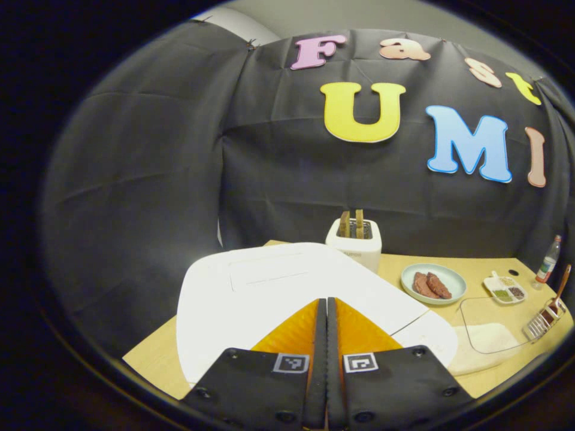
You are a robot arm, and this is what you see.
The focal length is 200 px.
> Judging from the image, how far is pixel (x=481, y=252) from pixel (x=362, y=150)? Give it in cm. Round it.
74
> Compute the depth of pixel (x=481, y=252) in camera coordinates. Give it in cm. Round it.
48
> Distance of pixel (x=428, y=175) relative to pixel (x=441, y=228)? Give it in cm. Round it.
25
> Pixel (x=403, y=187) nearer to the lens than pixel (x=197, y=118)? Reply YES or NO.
YES
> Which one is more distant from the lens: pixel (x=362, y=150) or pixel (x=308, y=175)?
pixel (x=308, y=175)
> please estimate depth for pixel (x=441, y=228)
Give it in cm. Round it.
57
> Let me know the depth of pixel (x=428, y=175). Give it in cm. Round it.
55
